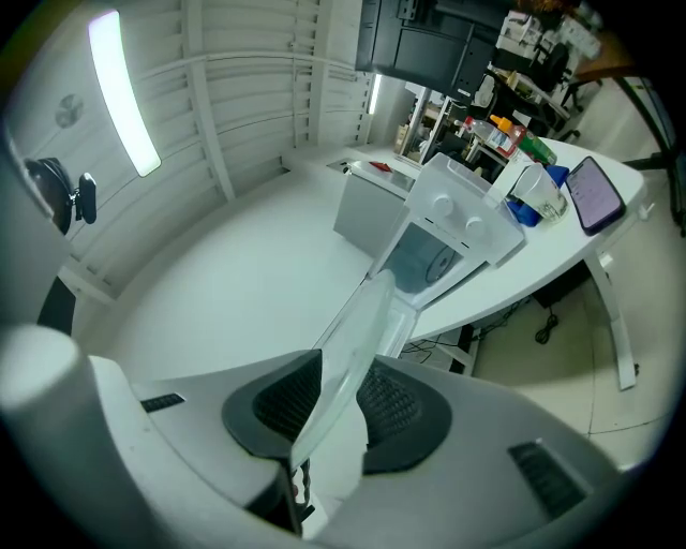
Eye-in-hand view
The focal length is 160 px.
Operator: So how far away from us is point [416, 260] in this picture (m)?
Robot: ~0.692 m
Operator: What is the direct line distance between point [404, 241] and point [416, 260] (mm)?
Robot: ~101 mm
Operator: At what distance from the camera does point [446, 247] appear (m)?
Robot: ~0.548 m
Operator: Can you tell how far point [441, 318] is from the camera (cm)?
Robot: ~40.6 cm
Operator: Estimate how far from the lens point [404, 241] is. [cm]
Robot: ~67.6 cm
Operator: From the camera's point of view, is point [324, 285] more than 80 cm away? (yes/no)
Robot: yes
